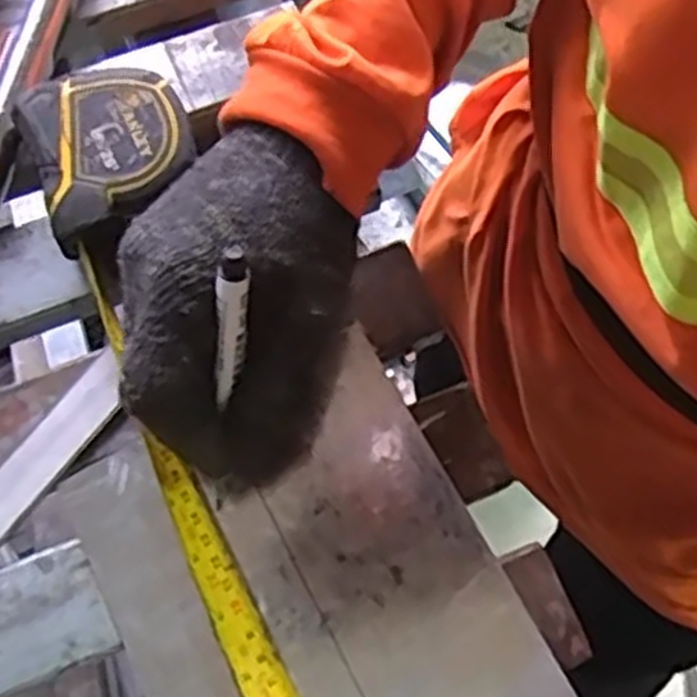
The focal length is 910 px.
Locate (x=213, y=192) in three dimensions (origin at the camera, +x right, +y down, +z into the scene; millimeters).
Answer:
(-52, -60, 342)

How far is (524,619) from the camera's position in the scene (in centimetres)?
39.7

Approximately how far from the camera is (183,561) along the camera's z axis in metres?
0.40

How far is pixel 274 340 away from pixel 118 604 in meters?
0.14

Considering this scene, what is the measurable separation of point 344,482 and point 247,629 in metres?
0.07

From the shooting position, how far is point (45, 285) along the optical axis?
43.3 cm

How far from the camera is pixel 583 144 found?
0.37 m

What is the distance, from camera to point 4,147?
17.33 inches

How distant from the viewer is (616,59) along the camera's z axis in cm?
28.8

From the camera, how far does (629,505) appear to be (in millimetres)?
518

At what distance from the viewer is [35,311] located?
0.43 m

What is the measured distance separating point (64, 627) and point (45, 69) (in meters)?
0.27

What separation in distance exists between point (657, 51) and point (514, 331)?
0.794 ft

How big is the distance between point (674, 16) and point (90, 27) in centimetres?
33.2

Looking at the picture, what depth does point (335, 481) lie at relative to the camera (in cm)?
41.3

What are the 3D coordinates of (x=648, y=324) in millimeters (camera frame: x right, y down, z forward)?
(118, -11, 359)

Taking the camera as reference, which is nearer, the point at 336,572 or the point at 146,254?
the point at 146,254

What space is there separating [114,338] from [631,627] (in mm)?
466

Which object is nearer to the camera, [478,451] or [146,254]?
[146,254]

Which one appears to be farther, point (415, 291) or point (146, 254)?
point (415, 291)

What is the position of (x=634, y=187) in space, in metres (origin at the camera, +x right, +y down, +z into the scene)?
(0.108, -0.062, 0.339)
